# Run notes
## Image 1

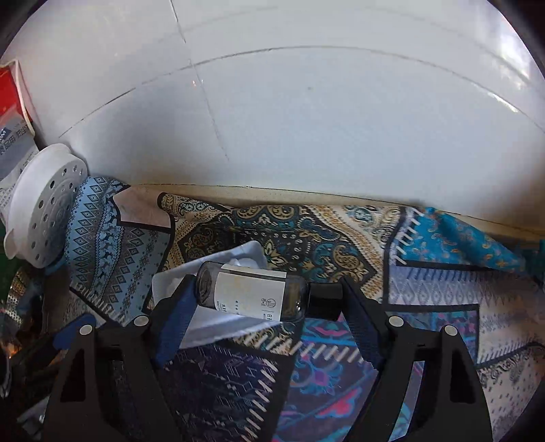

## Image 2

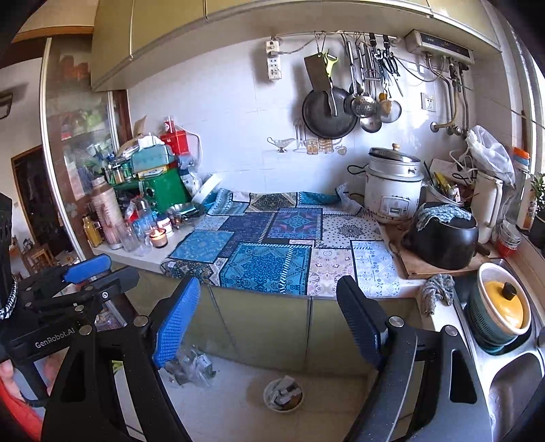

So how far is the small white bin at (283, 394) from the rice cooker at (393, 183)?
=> around 98.1 cm
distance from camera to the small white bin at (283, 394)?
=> around 70.8 cm
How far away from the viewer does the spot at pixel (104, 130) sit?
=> around 91.7 cm
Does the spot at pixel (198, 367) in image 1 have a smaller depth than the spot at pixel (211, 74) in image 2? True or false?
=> true
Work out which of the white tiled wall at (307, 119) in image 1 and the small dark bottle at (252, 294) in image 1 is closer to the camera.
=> the small dark bottle
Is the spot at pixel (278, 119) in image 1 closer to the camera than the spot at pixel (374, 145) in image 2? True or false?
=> true
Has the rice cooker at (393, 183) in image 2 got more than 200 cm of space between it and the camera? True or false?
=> false
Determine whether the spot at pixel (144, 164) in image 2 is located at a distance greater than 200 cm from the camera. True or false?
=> false
